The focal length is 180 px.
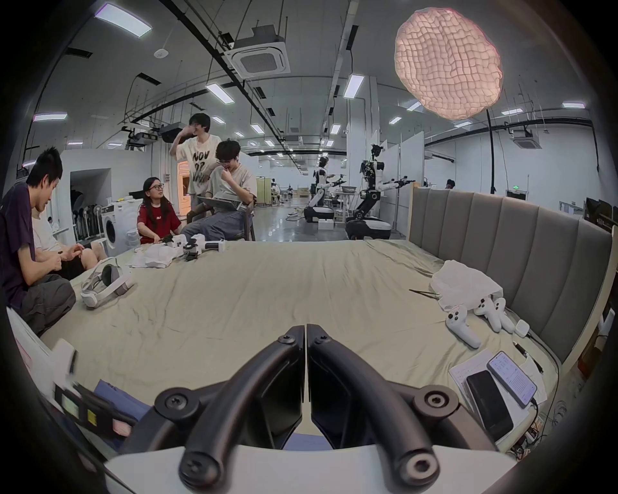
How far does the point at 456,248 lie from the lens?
25.54 inches

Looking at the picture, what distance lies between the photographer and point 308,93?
5.024m

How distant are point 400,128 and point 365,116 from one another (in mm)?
2015

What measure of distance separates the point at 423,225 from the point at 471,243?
37.7 cm

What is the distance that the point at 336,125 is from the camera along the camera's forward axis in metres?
5.820

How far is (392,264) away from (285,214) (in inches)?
185.27

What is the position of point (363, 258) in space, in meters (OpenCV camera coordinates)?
(0.250, 0.049, 0.826)

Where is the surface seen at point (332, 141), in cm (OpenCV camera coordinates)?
(95.1, -428.8, 655.6)

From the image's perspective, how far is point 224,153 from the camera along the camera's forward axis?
52.93 inches

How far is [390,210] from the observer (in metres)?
3.610

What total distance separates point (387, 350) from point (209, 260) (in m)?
0.805

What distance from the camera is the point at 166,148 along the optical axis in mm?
5184

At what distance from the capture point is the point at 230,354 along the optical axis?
0.310m

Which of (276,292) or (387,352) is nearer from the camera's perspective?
(387,352)

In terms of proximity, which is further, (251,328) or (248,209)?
(248,209)

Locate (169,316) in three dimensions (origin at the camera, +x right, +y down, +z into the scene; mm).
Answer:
(-384, 189, 384)

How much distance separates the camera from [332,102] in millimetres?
5196

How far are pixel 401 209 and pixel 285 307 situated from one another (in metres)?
3.296

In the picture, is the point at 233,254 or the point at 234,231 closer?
the point at 233,254

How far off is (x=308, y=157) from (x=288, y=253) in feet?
22.974

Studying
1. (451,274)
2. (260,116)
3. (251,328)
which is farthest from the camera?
(260,116)

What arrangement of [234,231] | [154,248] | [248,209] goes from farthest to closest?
[248,209] > [234,231] > [154,248]

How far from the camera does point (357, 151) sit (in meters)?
5.329
